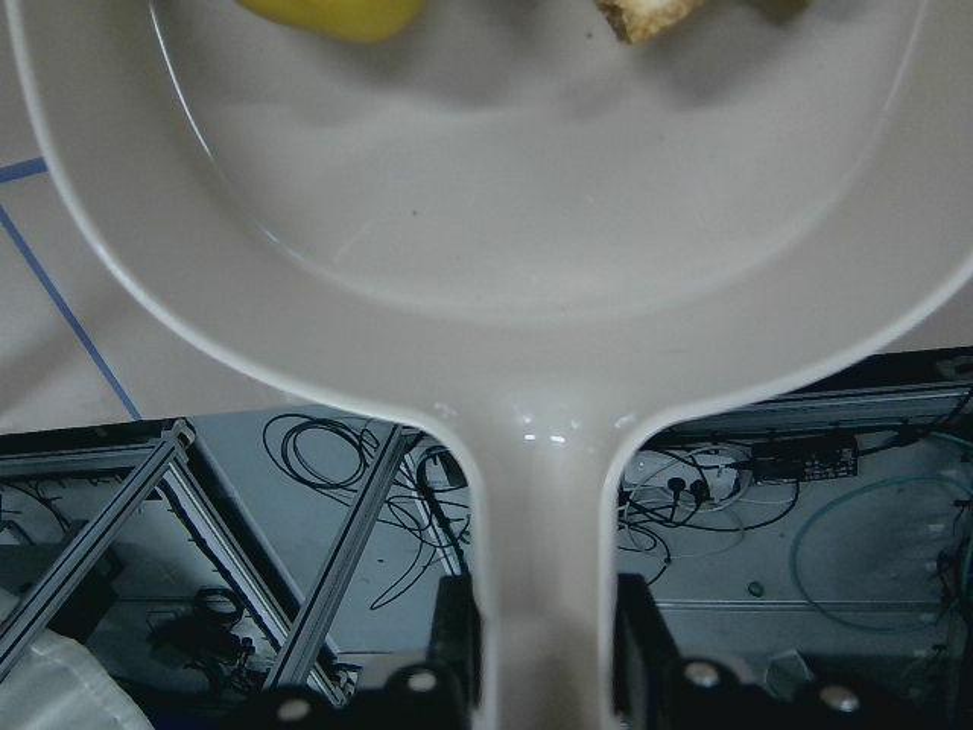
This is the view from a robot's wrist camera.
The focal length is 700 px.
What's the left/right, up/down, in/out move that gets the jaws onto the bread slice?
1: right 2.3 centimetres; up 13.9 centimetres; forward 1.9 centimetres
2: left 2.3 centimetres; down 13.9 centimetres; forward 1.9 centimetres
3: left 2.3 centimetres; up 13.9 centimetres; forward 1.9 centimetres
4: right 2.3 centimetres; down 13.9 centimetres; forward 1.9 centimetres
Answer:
1
